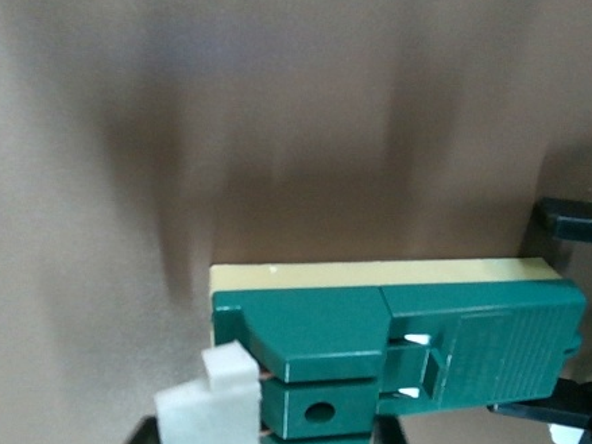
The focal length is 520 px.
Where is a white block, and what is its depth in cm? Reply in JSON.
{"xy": [209, 417], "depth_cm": 13.8}
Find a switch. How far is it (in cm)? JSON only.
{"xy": [417, 329], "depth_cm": 15.3}
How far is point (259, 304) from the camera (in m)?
0.146
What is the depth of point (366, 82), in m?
0.149
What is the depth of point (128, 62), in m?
0.136
